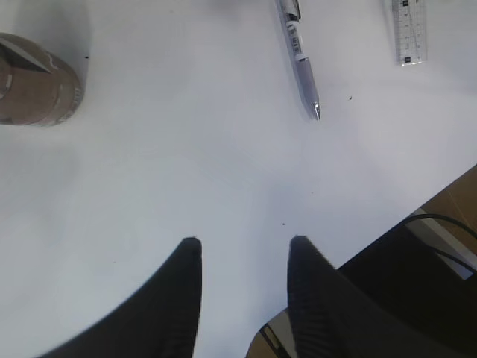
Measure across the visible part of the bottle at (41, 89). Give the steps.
True span ≈ 5.4 cm
Opposite edges: (41, 48), (41, 125)
Span in the image = 125 − 48 = 77 px
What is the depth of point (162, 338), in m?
0.07
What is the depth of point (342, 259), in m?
0.36
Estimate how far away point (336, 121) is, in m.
0.34
